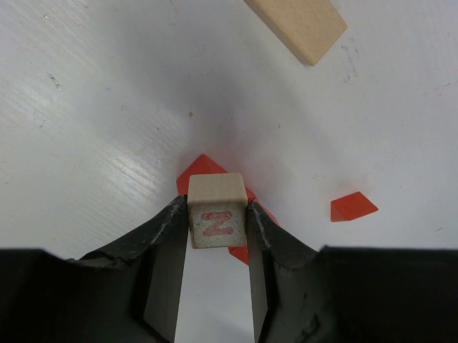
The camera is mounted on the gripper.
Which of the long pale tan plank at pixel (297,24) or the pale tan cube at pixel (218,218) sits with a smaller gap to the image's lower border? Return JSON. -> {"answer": "the pale tan cube"}
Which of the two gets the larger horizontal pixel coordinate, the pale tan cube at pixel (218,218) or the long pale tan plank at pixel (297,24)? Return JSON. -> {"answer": "the long pale tan plank"}
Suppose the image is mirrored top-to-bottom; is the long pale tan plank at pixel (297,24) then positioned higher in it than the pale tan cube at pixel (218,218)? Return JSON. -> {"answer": "no"}
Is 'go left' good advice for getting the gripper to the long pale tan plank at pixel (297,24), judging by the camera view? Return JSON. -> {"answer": "no"}
